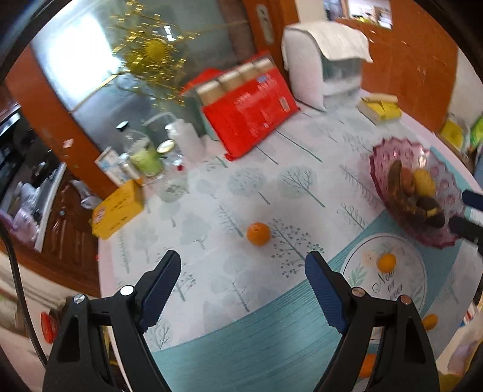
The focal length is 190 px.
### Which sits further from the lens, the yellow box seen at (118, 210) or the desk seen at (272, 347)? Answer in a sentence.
Of the desk seen at (272, 347) and the yellow box seen at (118, 210), the more remote from the camera is the yellow box.

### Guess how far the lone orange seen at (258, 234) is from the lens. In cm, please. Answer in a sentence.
The lone orange seen at (258, 234) has a depth from the camera of 31.4 cm.

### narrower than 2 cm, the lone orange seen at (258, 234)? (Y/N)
N.

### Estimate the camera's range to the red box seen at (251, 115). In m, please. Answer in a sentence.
The distance from the camera to the red box seen at (251, 115) is 0.417 m.

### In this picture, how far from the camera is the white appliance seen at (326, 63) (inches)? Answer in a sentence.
The white appliance seen at (326, 63) lies at roughly 14.2 in from the camera.

